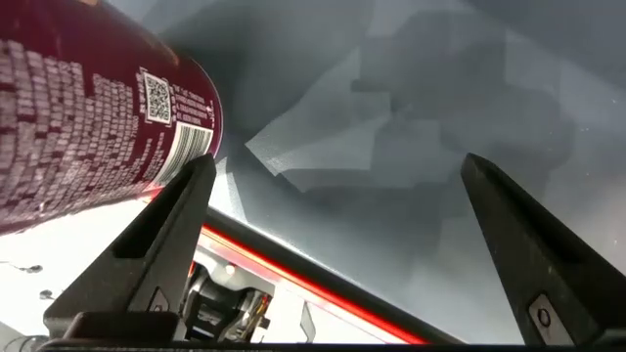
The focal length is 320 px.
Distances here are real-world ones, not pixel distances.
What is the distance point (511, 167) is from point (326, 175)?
86 millimetres

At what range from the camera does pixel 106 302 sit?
2.59 inches

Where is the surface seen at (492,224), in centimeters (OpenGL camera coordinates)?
(6.0, -1.6, -10.5)

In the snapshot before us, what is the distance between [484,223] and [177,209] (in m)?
0.100

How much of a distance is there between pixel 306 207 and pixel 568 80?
0.439 ft

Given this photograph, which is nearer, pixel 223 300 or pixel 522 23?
pixel 522 23

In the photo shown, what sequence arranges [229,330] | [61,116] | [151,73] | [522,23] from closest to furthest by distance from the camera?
[61,116] → [151,73] → [522,23] → [229,330]

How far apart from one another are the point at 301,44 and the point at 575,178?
14.1cm

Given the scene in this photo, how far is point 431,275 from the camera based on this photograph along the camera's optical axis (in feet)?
0.484

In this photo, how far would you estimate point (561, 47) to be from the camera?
0.477 ft

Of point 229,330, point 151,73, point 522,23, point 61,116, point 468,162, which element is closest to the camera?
point 61,116

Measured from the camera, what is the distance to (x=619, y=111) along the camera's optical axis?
0.483 ft

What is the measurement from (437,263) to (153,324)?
124 mm

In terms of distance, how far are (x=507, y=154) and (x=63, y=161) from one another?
164 millimetres

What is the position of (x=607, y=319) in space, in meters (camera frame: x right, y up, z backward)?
(0.058, -0.028, -0.063)

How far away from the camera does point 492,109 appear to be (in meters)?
0.146

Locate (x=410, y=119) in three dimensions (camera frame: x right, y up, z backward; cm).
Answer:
(4.5, 2.6, -14.5)

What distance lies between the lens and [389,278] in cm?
14.7

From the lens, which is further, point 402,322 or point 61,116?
point 402,322

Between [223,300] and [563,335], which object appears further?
[223,300]

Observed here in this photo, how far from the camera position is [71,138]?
6.7cm

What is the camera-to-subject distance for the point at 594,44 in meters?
0.146

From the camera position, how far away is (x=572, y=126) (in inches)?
5.79
